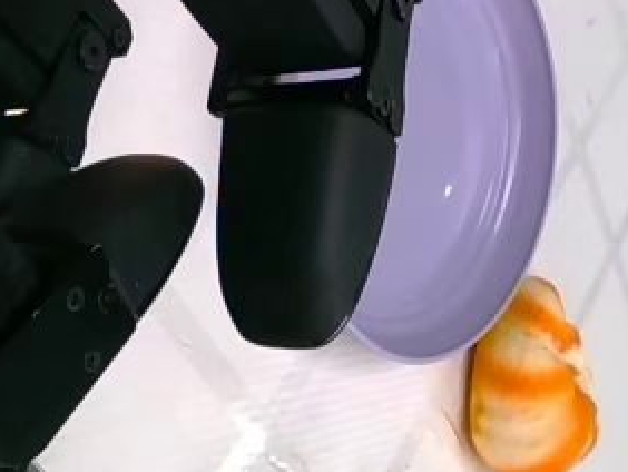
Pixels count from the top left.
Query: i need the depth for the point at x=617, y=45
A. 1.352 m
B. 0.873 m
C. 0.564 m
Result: C.
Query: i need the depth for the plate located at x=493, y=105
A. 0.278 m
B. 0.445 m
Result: B.
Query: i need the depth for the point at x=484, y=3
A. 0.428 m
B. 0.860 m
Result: A.
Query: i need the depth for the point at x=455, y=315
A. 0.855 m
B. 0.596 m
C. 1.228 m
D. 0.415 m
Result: D.
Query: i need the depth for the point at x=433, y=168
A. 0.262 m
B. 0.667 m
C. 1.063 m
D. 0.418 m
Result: D.
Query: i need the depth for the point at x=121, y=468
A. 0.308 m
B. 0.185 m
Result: A.
